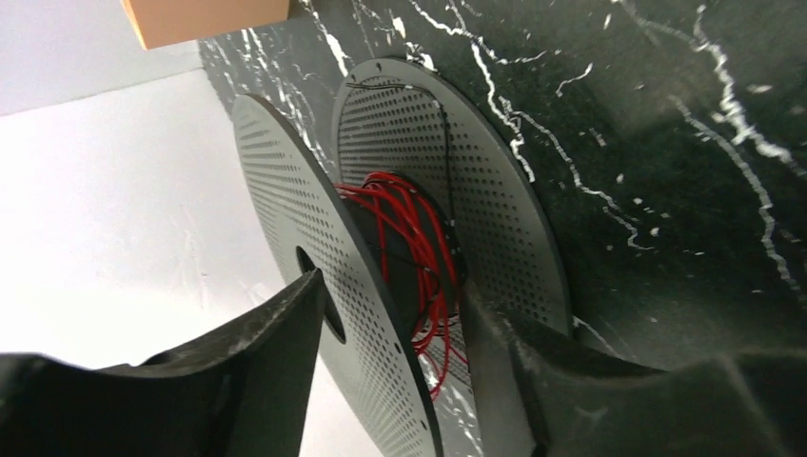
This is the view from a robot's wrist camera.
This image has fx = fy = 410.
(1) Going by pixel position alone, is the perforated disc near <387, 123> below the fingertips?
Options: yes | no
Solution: no
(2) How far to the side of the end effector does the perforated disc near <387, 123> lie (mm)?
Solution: left: 2 mm
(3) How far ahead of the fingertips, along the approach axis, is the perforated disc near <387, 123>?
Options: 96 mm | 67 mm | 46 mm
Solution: 96 mm
